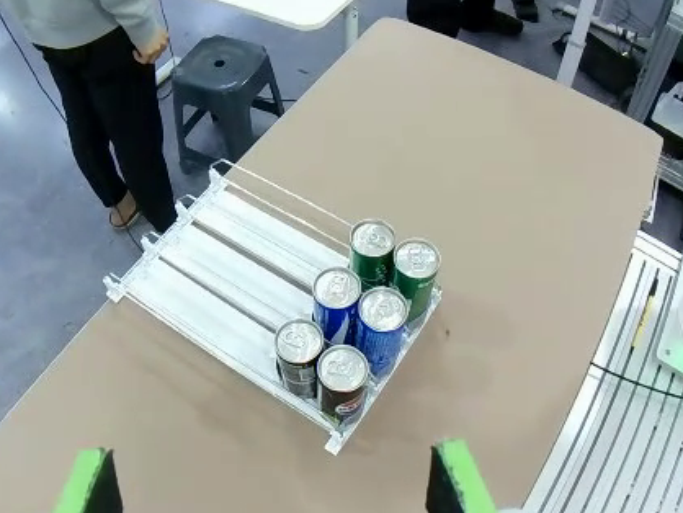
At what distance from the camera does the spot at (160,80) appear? 2.28 meters
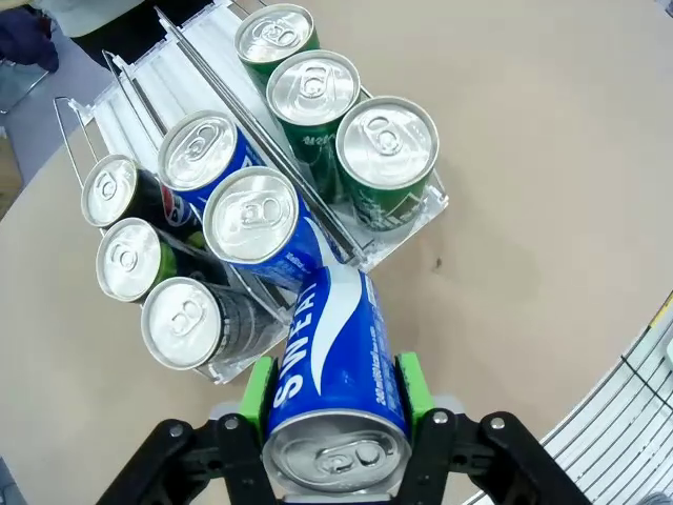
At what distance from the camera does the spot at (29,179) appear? 1.45 meters
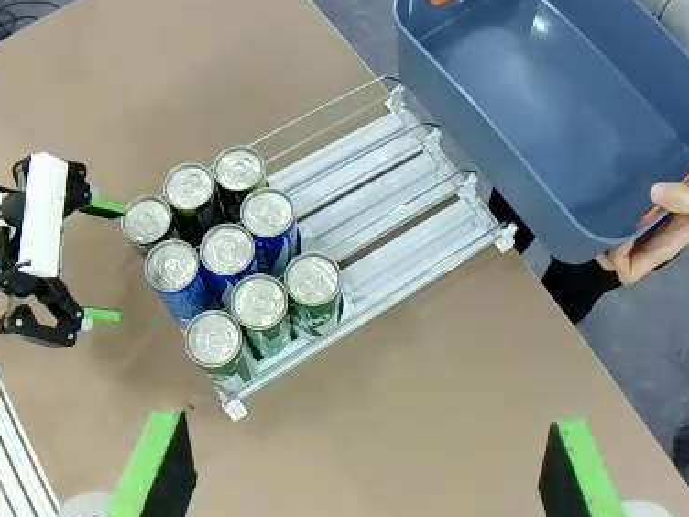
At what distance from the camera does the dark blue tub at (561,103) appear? 0.59 meters
